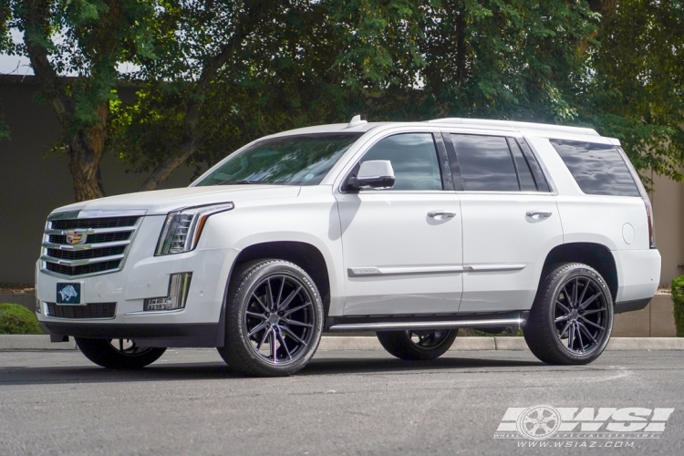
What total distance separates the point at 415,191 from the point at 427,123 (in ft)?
2.50

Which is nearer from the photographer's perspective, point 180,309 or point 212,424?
point 212,424

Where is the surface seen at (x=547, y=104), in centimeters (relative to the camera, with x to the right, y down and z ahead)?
(317, -190, 1675)

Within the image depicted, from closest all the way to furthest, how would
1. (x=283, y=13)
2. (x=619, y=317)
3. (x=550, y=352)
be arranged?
1. (x=550, y=352)
2. (x=283, y=13)
3. (x=619, y=317)

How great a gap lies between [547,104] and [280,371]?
10164 millimetres

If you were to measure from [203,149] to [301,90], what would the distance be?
7.50ft

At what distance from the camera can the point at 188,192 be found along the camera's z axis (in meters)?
7.95

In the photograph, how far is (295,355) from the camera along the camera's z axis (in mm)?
7820

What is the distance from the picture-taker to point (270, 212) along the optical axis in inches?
303

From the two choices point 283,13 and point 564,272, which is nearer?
point 564,272

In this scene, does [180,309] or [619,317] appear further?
[619,317]

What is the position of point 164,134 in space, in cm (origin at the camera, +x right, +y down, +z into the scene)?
(-322, -170, 1973)

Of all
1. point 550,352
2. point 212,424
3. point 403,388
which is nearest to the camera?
point 212,424

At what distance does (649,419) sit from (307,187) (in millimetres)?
3161

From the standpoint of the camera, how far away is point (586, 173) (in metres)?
9.83

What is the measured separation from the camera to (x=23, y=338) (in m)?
12.2

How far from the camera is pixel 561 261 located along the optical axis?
9.70 meters

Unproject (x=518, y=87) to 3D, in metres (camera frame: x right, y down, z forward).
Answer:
(2.65, -2.11, 16.30)

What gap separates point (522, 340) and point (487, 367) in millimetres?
3704

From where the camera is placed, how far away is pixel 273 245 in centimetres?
789

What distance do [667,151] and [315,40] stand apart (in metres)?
7.89

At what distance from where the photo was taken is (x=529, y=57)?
653 inches

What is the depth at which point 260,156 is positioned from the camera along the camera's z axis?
9055 millimetres
